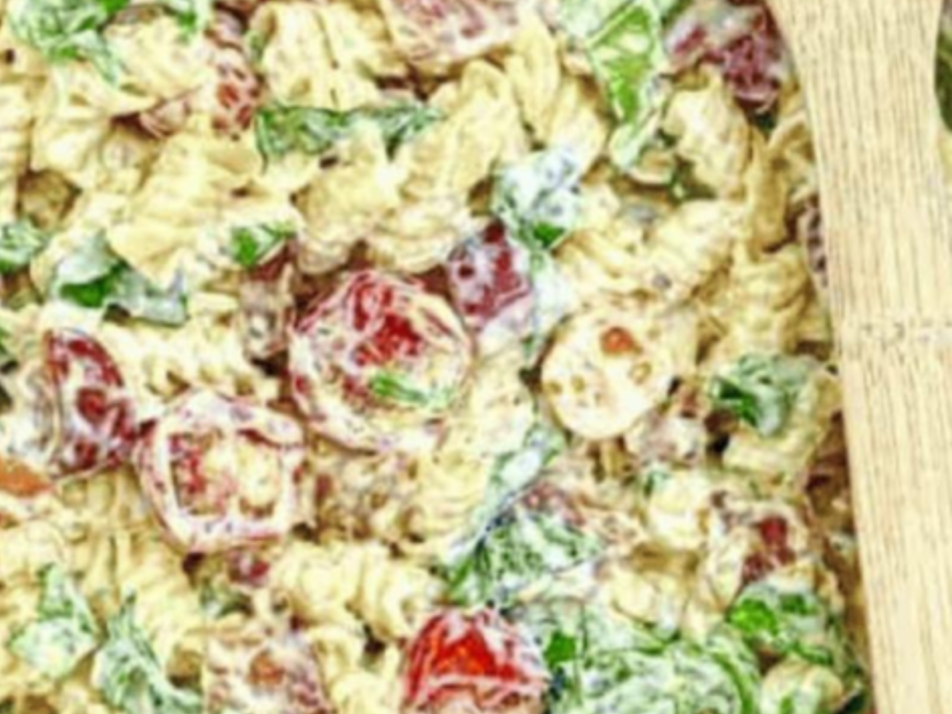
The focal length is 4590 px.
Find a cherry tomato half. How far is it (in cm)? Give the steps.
Pixel: (378, 362)
Edges: (299, 408), (454, 313)
Span in the image = √((454 - 299)² + (408 - 313)²) = 182 px
Actual span ≈ 2.8 cm
Distance = focal length × actual span / span in the image = 4590 × 2.8 / 182 = 70.6 cm
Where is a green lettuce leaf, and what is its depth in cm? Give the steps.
Pixel: (642, 678)
Edges: (543, 658), (759, 698)
Span in the image = √((759 - 543)² + (698 - 658)²) = 220 px
Actual span ≈ 3.4 cm
Distance = focal length × actual span / span in the image = 4590 × 3.4 / 220 = 70.9 cm
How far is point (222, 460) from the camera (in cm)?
70.9
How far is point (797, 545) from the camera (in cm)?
72.0
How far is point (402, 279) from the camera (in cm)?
71.7
